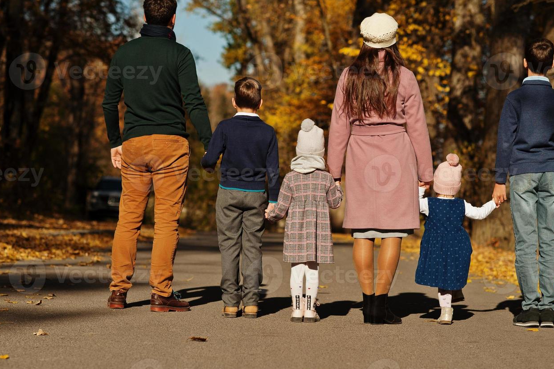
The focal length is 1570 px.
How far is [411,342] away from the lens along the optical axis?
10824mm

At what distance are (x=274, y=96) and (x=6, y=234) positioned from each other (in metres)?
34.7

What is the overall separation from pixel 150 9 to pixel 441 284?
130 inches

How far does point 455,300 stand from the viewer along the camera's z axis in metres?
14.1

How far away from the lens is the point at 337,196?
514 inches

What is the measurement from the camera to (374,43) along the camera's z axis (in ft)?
41.4

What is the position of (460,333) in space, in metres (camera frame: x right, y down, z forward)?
(1.38, 1.12, 11.80)

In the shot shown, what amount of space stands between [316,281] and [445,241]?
3.81ft

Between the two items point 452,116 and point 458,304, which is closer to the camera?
point 458,304

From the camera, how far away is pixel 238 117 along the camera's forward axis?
519 inches

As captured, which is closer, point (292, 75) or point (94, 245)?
point (94, 245)

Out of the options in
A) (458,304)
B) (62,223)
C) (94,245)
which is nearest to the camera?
(458,304)

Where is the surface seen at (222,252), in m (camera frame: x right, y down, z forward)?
(-0.46, 0.57, 13.26)

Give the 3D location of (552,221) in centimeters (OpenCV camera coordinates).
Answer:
(227, 30, 1286)

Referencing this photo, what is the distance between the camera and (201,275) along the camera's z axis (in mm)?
19964

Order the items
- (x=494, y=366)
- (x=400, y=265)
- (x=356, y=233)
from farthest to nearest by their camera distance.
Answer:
(x=400, y=265)
(x=356, y=233)
(x=494, y=366)

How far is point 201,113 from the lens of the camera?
13.1 meters

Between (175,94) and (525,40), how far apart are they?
22.9 m

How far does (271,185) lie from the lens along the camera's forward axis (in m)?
13.0

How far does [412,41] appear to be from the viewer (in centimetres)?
4137

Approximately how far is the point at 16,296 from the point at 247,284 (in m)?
2.62

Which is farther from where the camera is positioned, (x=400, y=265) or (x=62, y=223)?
(x=62, y=223)

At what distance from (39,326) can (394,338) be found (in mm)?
2546
